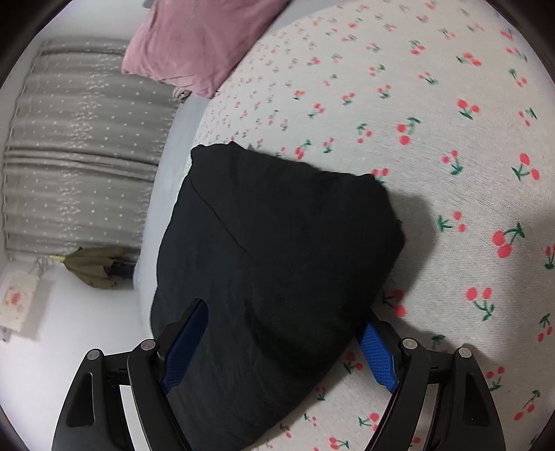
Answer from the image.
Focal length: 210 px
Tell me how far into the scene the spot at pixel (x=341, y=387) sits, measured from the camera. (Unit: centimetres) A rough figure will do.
Approx. 11 cm
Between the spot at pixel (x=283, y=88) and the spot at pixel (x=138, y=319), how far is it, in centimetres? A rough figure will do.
Approx. 232 cm
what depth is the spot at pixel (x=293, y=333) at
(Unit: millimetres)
Approx. 101 mm
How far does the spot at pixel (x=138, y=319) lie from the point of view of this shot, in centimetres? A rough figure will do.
Approx. 174 cm
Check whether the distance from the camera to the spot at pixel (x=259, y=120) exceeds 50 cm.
No
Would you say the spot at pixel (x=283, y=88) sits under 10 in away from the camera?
Yes
